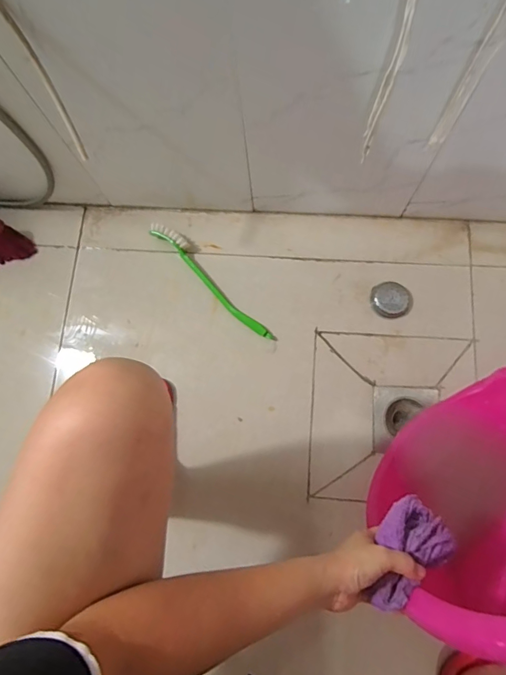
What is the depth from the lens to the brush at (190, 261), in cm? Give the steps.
Edge pixels: (157, 225), (272, 341)
Physical size across the line of sight ≈ 32.6 cm
Apparent size = √((272 - 157)² + (341 - 225)²) = 163 px
Focal length ≈ 410 px
Depth = focal length × physical size / apparent size = 410 × 32.6 / 163 = 82.0 cm
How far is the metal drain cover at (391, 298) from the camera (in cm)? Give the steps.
Edge pixels: (369, 300), (413, 300)
Physical size across the line of sight ≈ 8.7 cm
Apparent size = 413 - 369 = 44 px
Depth = focal length × physical size / apparent size = 410 × 8.7 / 44 = 81.1 cm
